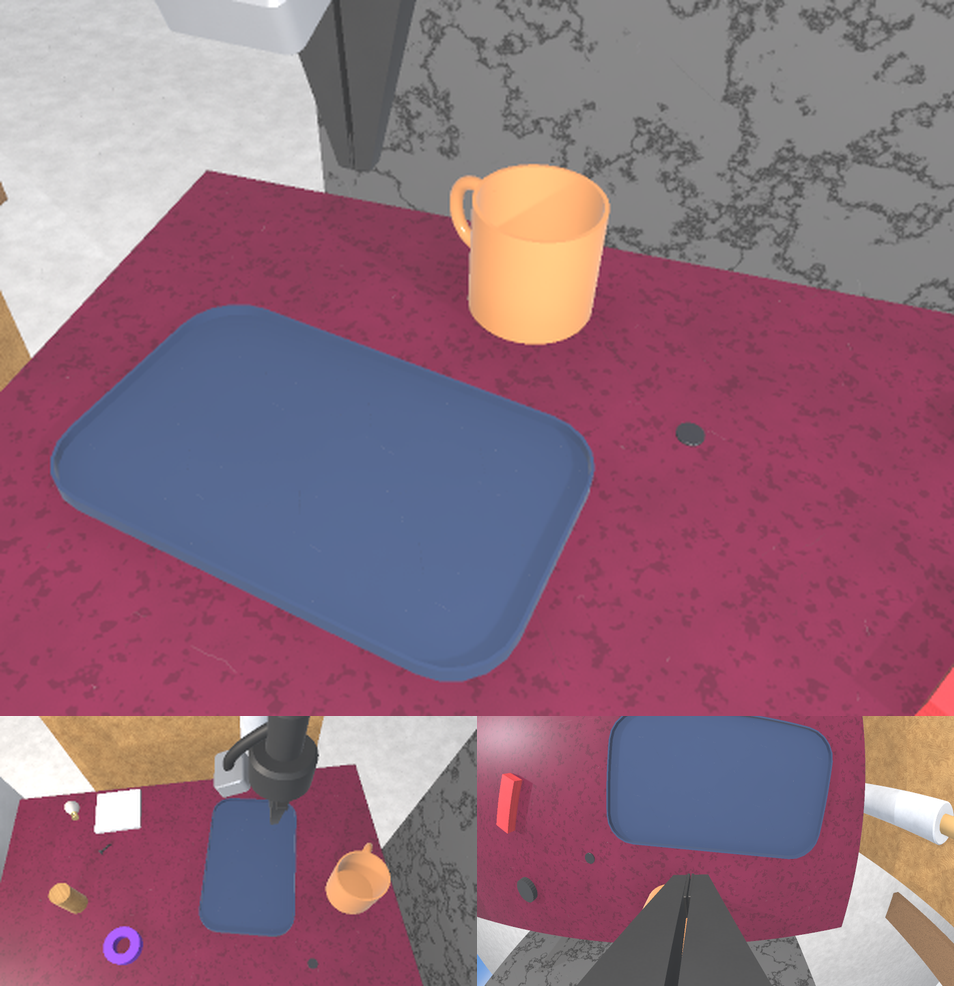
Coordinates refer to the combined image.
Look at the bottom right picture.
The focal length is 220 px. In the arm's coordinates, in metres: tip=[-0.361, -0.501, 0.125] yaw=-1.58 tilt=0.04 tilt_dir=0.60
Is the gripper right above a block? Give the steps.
Block: at (508, 802)
Going straight down, the gripper lands at: (706, 811)
Gap right in the image ≈ -0.335 m
Gap up in the image ≈ 0.046 m
Image right, in the arm's axes = (cos(yaw), sin(yaw)) = (cos(-1.58), sin(-1.58)) = (-0.009, -1.000)
Image up, in the arm's axes = (-sin(yaw), cos(yaw)) = (1.000, -0.009)
Move = gap right · image right + gap up · image up = -0.335 · (-0.009, -1.000) + 0.046 · (1.000, -0.009) = (0.049, 0.335) m
New position = tip + move = (-0.361, -0.501) + (0.049, 0.335) = (-0.312, -0.166) m
Distance to move = √(0.049² + 0.335²) = 0.339 m
Lined up (within 0.02 m)? 0.339 ≥ 0.02, so no
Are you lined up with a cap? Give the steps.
Cap: at (527, 889)
Going straight down, the gripper lands at: (706, 811)
Gap right in the image ≈ -0.358 m
Gap up in the image ≈ -0.124 m
Image right, in the arm's axes = (cos(yaw), sin(yaw)) = (cos(-1.58), sin(-1.58)) = (-0.009, -1.000)
Image up, in the arm's axes = (-sin(yaw), cos(yaw)) = (1.000, -0.009)
Move = gap right · image right + gap up · image up = -0.358 · (-0.009, -1.000) + (-0.124) · (1.000, -0.009) = (-0.121, 0.359) m
New position = tip + move = (-0.361, -0.501) + (-0.121, 0.359) = (-0.482, -0.142) m
Distance to move = √((-0.121)² + 0.359²) = 0.379 m
Lined up (within 0.02 m)? 0.379 ≥ 0.02, so no
